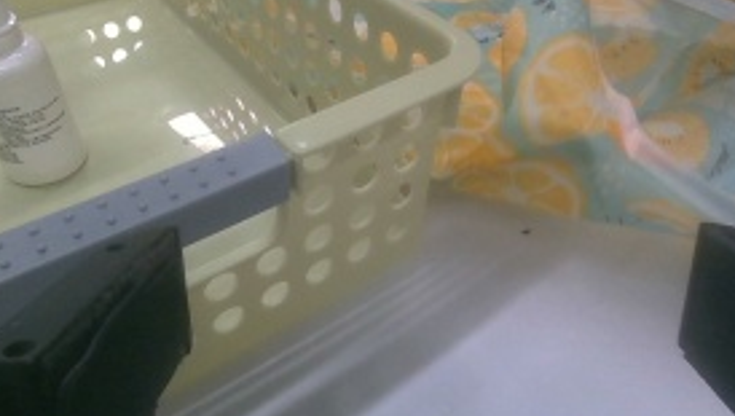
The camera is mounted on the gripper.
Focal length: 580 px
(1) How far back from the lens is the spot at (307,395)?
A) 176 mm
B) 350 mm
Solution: A) 176 mm
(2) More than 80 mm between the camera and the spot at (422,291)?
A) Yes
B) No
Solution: A) Yes
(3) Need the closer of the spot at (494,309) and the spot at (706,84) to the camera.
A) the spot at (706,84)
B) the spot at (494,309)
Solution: B) the spot at (494,309)
